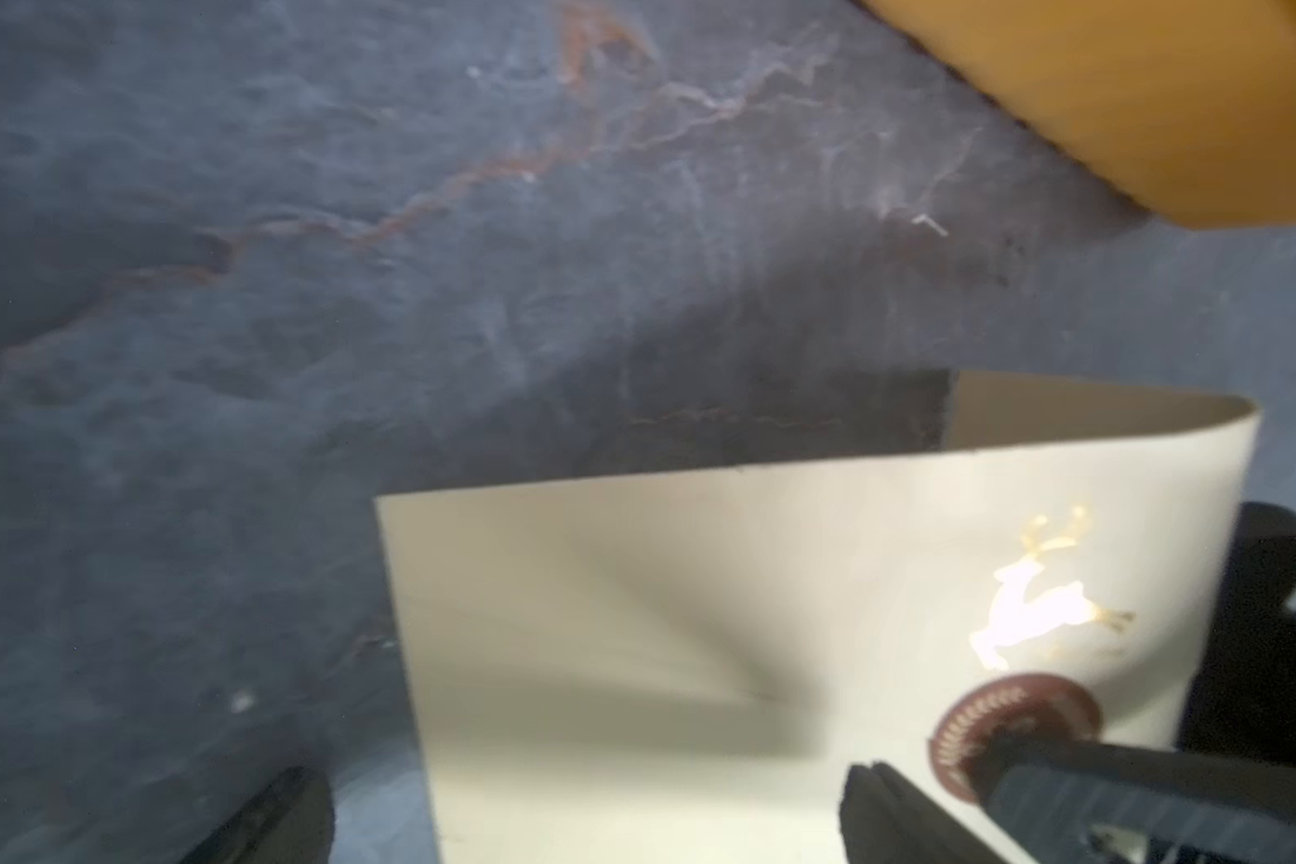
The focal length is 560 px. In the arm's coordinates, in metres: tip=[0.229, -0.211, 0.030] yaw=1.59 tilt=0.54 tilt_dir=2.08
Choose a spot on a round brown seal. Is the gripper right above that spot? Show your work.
Round brown seal: at (1028, 702)
Going straight down, the gripper lands at: (551, 737)
Error right in the image ≈ 0.082 m
Error up in the image ≈ 0.005 m
Image right, in the arm's axes = (cos(yaw), sin(yaw)) = (cos(1.59), sin(1.59)) = (-0.019, 1.000)
Image up, in the arm's axes = (-sin(yaw), cos(yaw)) = (-1.000, -0.019)
Move = error right · image right + error up · image up = 0.082 · (-0.019, 1.000) + 0.005 · (-1.000, -0.019) = (-0.007, 0.082) m
New position = tip + move = (0.229, -0.211) + (-0.007, 0.082) = (0.222, -0.129) m
Distance to move = √((-0.007)² + 0.082²) = 0.082 m
Lined up (within 0.02 m)? 0.082 ≥ 0.02, so no
